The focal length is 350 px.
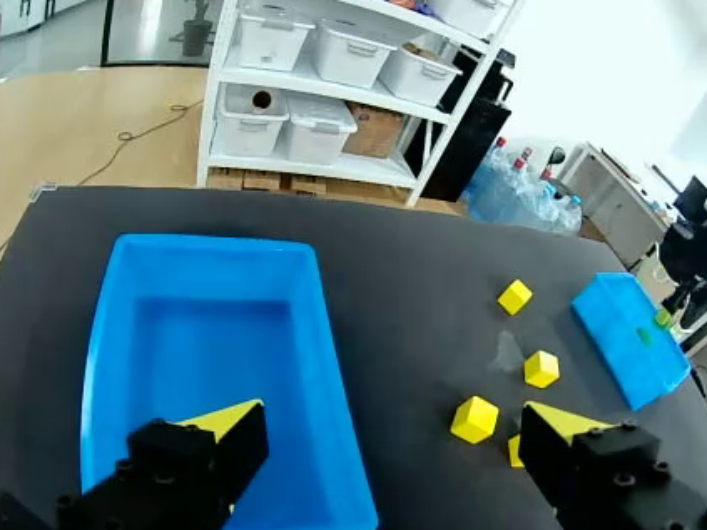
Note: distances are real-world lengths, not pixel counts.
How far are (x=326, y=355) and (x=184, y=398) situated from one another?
124 mm

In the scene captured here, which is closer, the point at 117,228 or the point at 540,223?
the point at 117,228

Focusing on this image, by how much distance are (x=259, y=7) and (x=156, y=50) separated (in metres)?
1.652

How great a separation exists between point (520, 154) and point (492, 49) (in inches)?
43.37

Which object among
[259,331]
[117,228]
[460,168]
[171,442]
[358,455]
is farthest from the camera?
[460,168]

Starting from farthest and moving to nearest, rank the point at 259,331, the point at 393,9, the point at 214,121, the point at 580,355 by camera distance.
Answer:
the point at 214,121
the point at 393,9
the point at 580,355
the point at 259,331

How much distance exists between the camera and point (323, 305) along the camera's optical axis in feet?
0.868

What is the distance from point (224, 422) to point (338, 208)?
0.396 metres

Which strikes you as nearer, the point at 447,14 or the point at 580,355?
the point at 580,355

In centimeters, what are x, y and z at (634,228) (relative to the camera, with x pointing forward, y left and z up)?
(223.2, -231.1, 33.7)

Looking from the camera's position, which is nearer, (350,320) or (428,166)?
(350,320)

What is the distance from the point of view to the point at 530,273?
524mm

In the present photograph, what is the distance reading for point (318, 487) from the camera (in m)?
0.227

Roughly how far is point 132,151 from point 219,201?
1.578 metres

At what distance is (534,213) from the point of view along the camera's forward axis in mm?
1661

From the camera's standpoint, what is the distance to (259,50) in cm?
117.2

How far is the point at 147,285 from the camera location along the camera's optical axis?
0.910 feet

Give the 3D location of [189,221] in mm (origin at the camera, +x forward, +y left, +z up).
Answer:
(371, 188, 50)

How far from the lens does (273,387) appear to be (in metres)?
0.274

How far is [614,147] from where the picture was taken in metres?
2.280

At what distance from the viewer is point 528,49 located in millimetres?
1645

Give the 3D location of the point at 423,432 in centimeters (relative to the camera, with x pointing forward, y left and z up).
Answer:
(28.8, -6.1, -15.1)

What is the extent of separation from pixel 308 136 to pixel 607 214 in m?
2.615
